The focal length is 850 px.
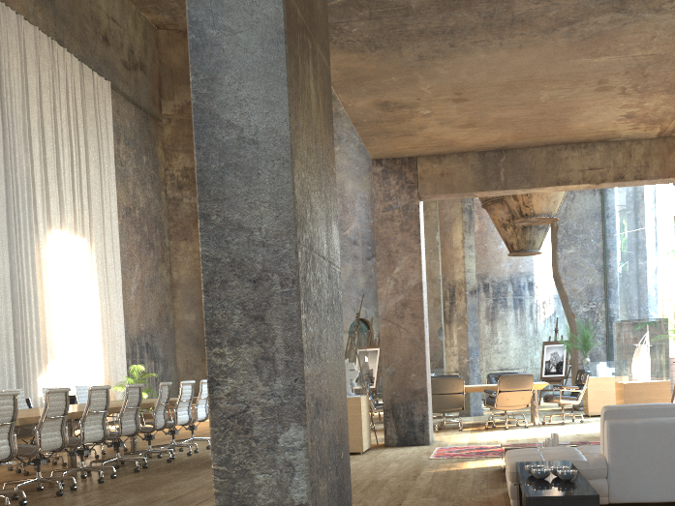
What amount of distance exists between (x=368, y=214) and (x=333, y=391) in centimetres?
2212

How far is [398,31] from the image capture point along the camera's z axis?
749 centimetres

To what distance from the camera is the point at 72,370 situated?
19.2 m

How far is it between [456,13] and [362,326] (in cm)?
1924

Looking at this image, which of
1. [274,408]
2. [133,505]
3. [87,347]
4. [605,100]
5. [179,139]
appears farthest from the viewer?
[179,139]

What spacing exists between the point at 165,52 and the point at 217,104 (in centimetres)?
2448

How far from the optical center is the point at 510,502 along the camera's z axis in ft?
19.0

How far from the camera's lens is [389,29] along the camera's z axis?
7446 millimetres

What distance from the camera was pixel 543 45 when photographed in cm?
790

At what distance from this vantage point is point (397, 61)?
8171 mm

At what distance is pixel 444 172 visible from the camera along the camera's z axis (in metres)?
11.5

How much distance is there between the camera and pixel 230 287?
385 cm

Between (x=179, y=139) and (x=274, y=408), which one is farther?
(x=179, y=139)

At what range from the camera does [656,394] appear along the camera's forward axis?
1069cm

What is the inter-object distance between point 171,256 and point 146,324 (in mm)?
3047

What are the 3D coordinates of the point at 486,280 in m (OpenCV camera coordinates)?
(4.29, 0.77, 24.54)

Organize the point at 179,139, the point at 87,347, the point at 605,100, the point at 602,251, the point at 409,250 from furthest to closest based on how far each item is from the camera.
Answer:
the point at 179,139 > the point at 87,347 > the point at 602,251 > the point at 409,250 > the point at 605,100

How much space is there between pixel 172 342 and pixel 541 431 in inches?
617

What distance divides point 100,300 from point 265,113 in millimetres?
18111

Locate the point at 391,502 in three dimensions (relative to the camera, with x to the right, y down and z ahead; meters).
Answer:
(0.42, 1.94, 6.46)

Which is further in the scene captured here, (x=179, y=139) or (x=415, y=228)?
(x=179, y=139)

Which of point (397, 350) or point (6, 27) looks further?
point (6, 27)

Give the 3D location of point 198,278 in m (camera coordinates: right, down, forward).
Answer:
(-4.28, 0.81, 26.77)
